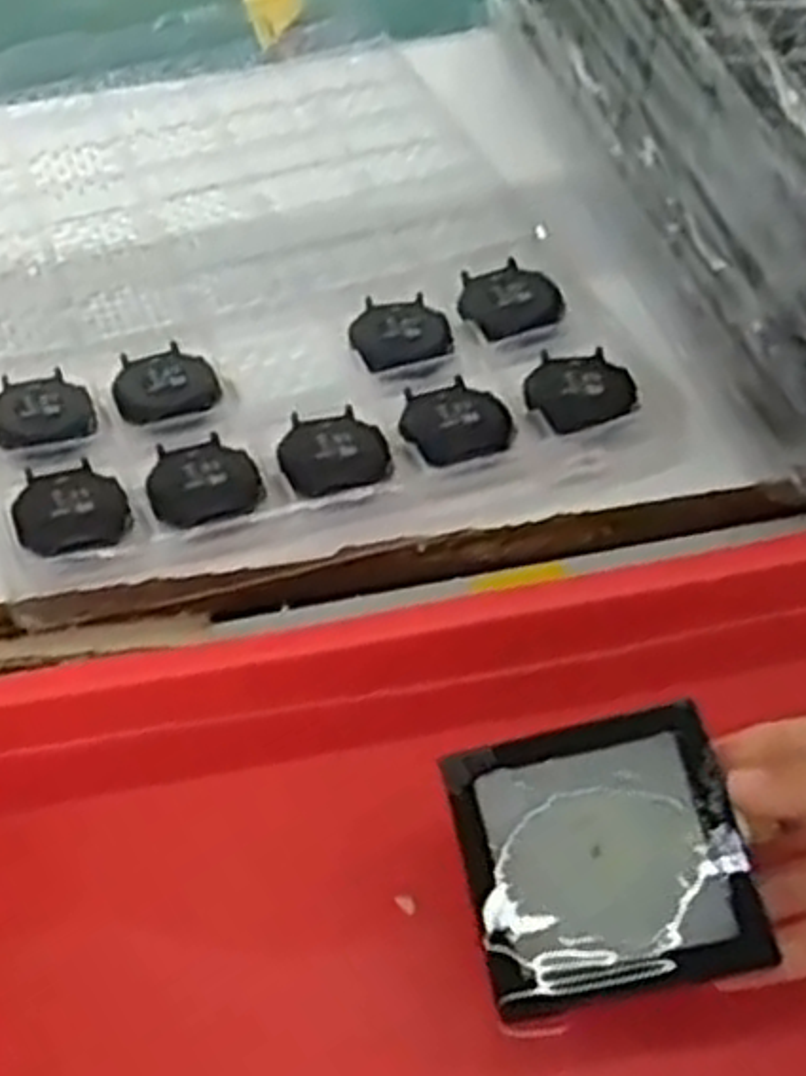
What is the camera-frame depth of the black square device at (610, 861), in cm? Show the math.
Opposite edges: (471, 896), (743, 831)
True size across the view: about 8.3 cm
Apparent size = sqrt((743 - 471)^2 + (896 - 831)^2) = 280 px
Focal length: about 1290 px
Depth = focal length * true size / apparent size = 1290 * 8.3 / 280 = 38.2 cm
